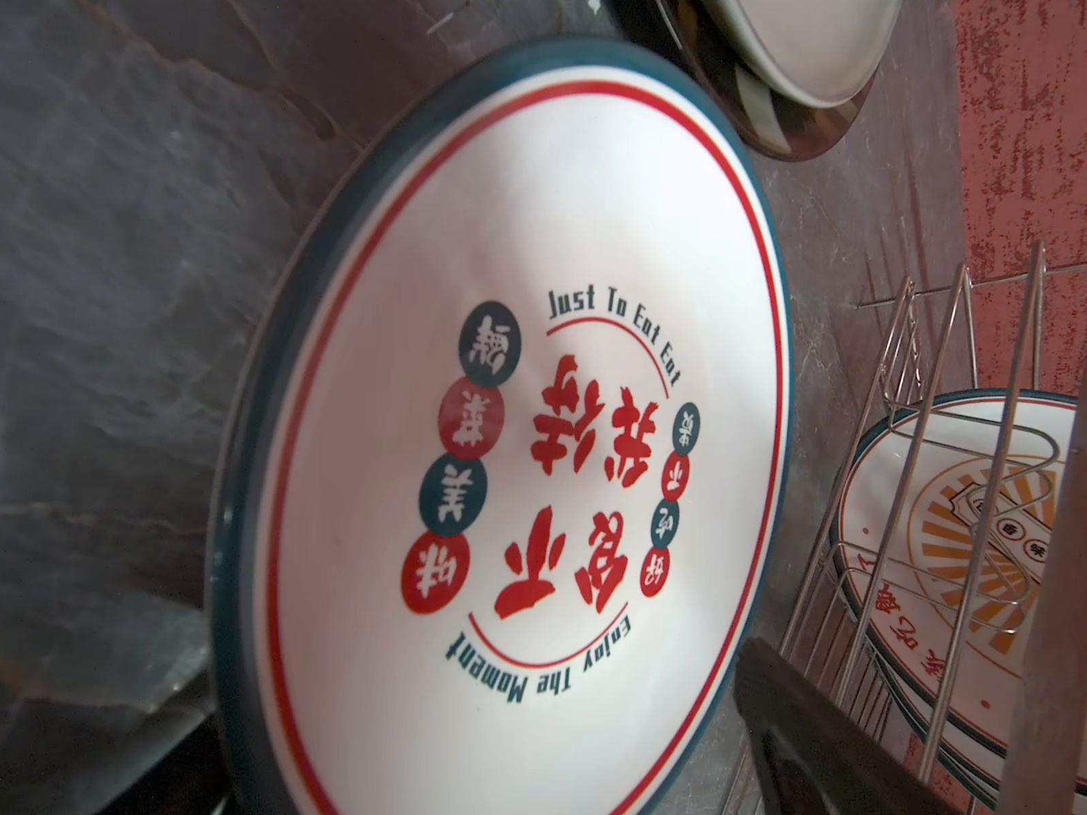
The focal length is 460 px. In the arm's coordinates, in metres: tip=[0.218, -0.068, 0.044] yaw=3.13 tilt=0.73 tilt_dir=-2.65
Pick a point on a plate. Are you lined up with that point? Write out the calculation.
Plate: pixel (484, 581)
Going straight down, the gripper lands at: (458, 615)
Gap right in the picture ≈ 0.009 m
Gap up in the picture ≈ 0.005 m
Picture right, in the arm's axes = (cos(yaw), sin(yaw)) = (cos(3.13), sin(3.13)) = (-1.000, 0.012)
Picture up, in the arm's axes = (-sin(yaw), cos(yaw)) = (-0.012, -1.000)
Move = gap right * picture right + gap up * picture up = 0.009 * (-1.000, 0.012) + 0.005 * (-0.012, -1.000) = (-0.009, -0.005) m
Target = tip + move = (0.218, -0.068) + (-0.009, -0.005) = (0.209, -0.073) m
Distance to move = sqrt((-0.009)^2 + (-0.005)^2) = 0.010 m
Lined up (within 0.02 m)? 0.010 < 0.02, so yes
